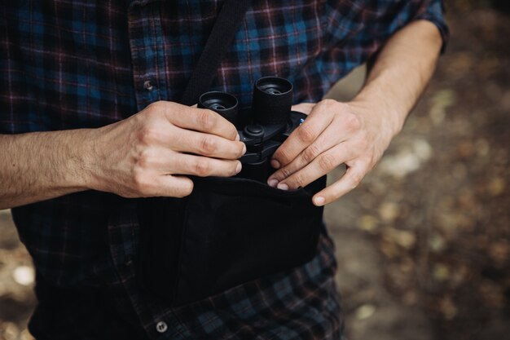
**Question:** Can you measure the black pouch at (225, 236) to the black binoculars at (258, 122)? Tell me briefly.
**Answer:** About 5.2 inches.

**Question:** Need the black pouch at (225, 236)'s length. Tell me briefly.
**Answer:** 8.2 inches end to end.

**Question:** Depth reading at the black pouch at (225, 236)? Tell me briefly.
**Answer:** The black pouch at (225, 236) sits about 32.9 inches away.

